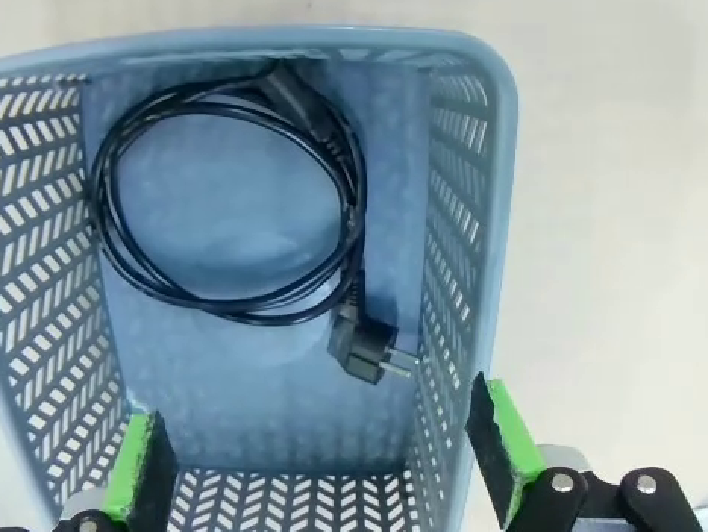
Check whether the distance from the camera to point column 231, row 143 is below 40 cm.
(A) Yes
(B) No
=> (A)
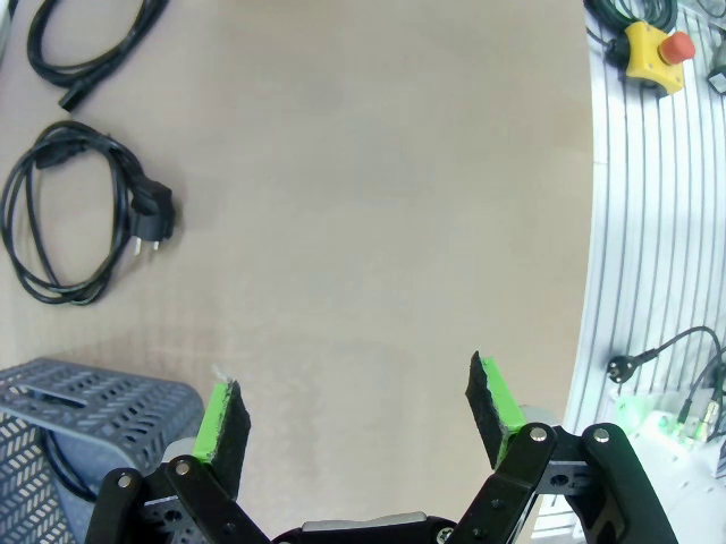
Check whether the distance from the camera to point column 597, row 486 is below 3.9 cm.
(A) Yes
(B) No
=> (B)
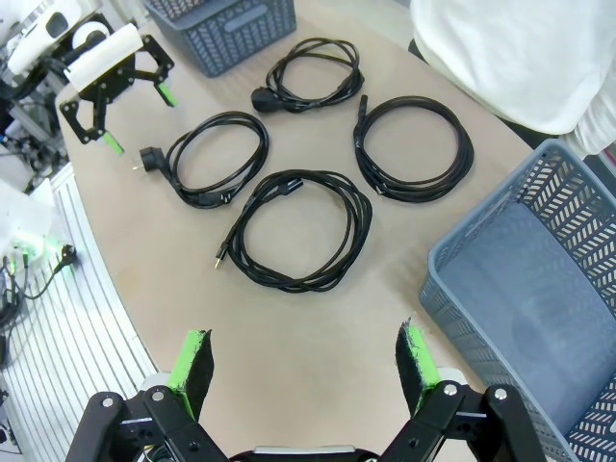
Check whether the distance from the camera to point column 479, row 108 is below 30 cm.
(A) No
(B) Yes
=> (A)
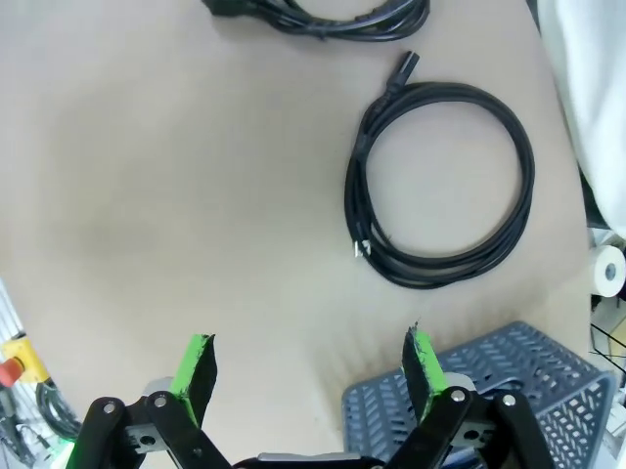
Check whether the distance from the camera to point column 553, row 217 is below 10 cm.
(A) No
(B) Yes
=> (A)
